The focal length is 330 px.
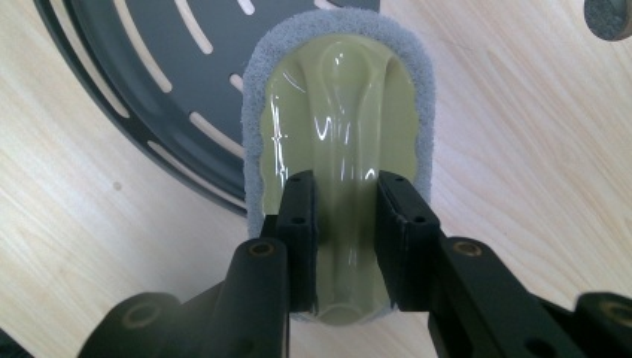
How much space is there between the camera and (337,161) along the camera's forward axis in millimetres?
97

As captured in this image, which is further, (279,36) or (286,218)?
(279,36)

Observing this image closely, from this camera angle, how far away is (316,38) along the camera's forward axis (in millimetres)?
107

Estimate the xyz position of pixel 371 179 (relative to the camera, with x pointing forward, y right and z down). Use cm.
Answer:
(10.0, 1.7, 0.0)

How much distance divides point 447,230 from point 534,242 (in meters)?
0.07

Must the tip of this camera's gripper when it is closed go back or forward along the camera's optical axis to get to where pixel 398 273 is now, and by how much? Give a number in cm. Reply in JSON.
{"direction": "back", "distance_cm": 3.3}

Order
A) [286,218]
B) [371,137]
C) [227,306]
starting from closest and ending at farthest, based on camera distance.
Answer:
[227,306], [286,218], [371,137]

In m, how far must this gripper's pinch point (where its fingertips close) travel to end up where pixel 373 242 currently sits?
0.02

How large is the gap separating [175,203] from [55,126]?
101mm

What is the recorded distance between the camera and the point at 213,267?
25.4 cm

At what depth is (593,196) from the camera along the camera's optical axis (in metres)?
0.25

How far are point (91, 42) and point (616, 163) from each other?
39.8 centimetres

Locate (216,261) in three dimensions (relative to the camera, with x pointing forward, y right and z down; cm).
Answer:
(25.3, -7.7, 6.5)

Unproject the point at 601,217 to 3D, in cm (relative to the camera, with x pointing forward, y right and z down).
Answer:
(25.5, 22.7, 3.0)

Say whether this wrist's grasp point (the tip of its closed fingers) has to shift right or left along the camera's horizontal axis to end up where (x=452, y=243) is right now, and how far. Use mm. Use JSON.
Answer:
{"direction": "right", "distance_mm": 22}

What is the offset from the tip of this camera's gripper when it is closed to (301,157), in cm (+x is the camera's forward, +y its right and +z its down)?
(0.1, -1.4, -1.4)

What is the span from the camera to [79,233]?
0.25m

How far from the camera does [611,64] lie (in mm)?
236

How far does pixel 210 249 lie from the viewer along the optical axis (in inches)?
9.89

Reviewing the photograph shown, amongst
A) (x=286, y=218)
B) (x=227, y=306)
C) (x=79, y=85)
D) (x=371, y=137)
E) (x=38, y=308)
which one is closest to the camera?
(x=227, y=306)

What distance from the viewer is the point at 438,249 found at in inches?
2.85

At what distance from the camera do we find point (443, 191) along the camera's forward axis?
0.818ft

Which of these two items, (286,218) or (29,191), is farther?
(29,191)

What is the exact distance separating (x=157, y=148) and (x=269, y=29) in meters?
0.12

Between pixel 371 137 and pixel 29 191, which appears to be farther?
pixel 29 191

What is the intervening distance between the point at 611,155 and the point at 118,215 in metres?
0.38

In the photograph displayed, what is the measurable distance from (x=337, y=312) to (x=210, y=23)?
211 mm
